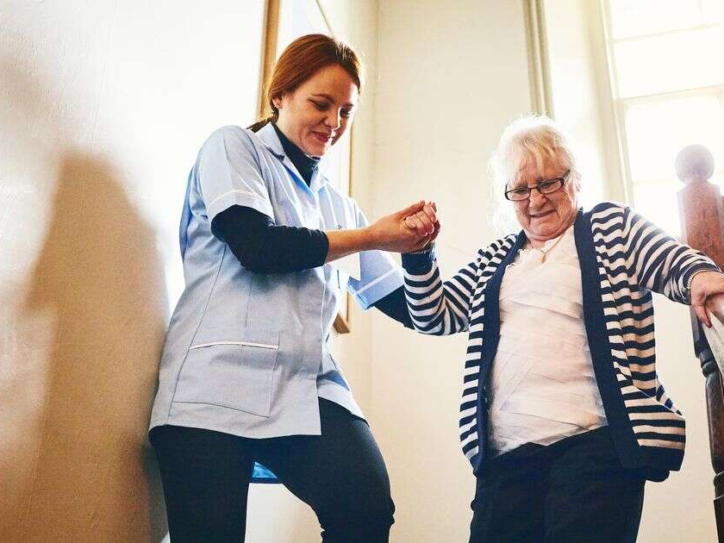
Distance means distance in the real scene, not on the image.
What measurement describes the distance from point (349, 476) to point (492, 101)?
7.15ft

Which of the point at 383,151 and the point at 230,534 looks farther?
the point at 383,151

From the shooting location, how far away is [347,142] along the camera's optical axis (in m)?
2.83

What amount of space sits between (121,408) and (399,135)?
2113 mm

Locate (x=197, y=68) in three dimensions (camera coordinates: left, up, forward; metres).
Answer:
(0.33, 0.41, 1.69)

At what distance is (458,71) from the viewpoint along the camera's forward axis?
3238 millimetres

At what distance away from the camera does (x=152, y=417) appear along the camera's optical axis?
4.12 feet

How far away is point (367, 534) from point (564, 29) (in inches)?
106

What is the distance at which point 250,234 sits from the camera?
4.10 feet

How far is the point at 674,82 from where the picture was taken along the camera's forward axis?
3417 millimetres

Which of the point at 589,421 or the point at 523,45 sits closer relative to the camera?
the point at 589,421

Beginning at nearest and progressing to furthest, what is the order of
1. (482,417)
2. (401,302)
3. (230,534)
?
(230,534) → (482,417) → (401,302)

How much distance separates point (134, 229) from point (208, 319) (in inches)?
9.1

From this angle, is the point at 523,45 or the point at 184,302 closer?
the point at 184,302

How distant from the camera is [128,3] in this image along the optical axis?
4.69ft

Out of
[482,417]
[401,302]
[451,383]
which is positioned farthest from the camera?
[451,383]

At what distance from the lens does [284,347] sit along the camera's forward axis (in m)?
1.29

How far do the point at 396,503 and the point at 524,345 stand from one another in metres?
1.37

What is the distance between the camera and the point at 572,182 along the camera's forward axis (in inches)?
62.1

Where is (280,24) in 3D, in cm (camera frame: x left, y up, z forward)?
(21, 65, 218)

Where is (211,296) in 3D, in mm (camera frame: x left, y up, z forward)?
(236, -39, 1307)

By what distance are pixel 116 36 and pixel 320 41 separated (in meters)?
0.35

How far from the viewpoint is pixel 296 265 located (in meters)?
1.26
